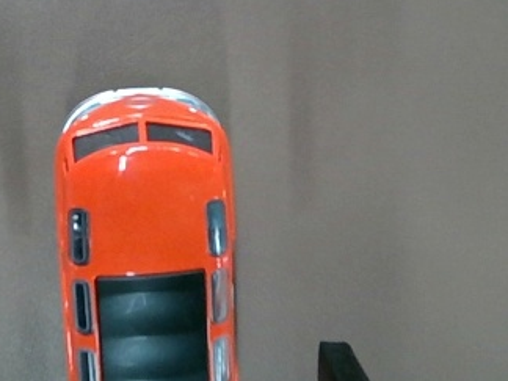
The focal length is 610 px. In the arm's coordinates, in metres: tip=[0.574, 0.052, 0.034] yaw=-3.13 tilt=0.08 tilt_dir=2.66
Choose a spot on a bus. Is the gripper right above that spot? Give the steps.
Bus: pixel (145, 292)
Where the gripper would land: (142, 357)
Error right in the image ≈ 0.001 m
Error up in the image ≈ 0.024 m
Image right, in the arm's axes = (cos(yaw), sin(yaw)) = (cos(-3.13), sin(-3.13)) = (-1.000, -0.012)
Image up, in the arm's axes = (-sin(yaw), cos(yaw)) = (0.012, -1.000)
Move = error right * image right + error up * image up = 0.001 * (-1.000, -0.012) + 0.024 * (0.012, -1.000) = (-0.001, -0.024) m
Target = tip + move = (0.574, 0.052) + (-0.001, -0.024) = (0.573, 0.028) m
Length of the move = sqrt((-0.001)^2 + (-0.024)^2) = 0.024 m
Lined up (within 0.02 m)? 0.024 >= 0.02, so no
